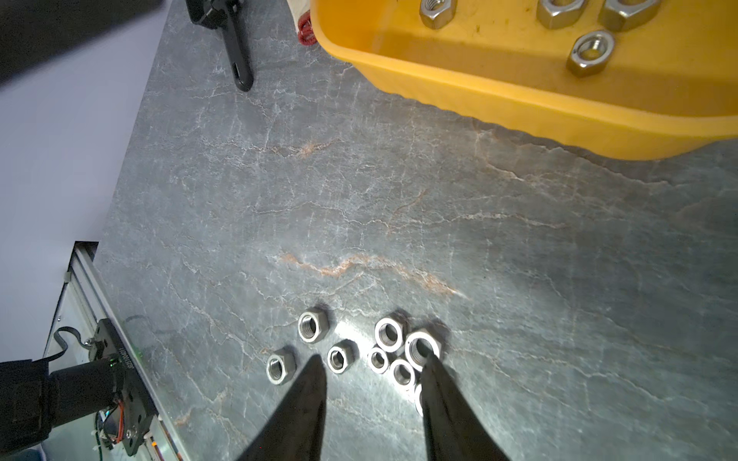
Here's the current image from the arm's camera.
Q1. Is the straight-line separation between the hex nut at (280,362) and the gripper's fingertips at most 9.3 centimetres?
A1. no

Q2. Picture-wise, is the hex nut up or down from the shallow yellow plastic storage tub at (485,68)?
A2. down

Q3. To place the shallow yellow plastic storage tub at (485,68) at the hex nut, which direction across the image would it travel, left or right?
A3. left

